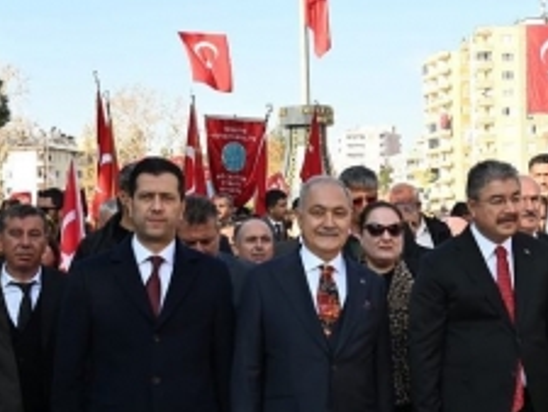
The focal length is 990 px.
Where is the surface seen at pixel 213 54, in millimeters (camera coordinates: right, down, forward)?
(-789, -1994, 13221)

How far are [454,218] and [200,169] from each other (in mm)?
2693

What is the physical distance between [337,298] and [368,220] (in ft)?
2.31

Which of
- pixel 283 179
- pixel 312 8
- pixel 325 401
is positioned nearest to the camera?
pixel 325 401

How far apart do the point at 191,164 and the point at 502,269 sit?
6.23m

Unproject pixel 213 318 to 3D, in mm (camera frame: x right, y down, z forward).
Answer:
(-258, 485, 4302)

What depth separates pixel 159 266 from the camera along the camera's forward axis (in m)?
4.31

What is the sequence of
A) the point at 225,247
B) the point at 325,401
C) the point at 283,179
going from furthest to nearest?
the point at 283,179 → the point at 225,247 → the point at 325,401

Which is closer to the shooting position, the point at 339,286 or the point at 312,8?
the point at 339,286

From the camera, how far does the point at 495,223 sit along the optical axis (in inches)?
172

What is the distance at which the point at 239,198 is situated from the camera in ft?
35.7

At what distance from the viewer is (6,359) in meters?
3.94

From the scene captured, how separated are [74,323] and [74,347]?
0.33ft

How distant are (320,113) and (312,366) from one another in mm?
6591

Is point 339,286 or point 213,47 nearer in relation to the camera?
point 339,286

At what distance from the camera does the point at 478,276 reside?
14.1ft

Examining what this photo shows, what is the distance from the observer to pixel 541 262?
14.4 feet

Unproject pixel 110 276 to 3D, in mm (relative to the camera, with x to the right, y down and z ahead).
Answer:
(-684, 300, 4236)

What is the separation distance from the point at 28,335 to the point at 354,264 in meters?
1.76

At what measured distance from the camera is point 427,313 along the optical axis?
4320 mm

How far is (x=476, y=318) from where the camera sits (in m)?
4.29

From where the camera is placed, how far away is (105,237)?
6422mm
